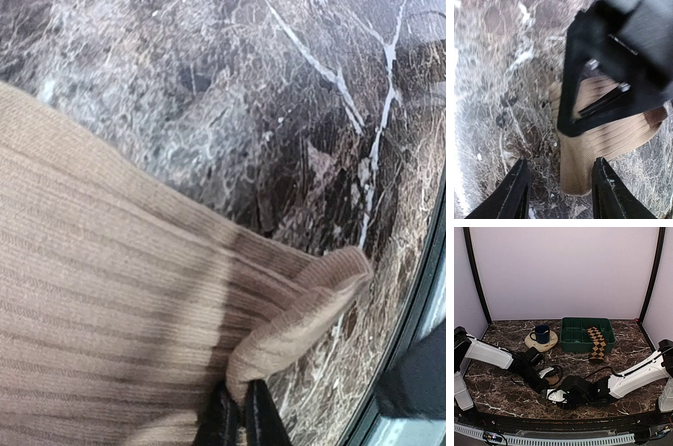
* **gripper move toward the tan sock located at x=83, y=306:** Left by 3.5 cm, up by 4.5 cm, back by 1.3 cm.
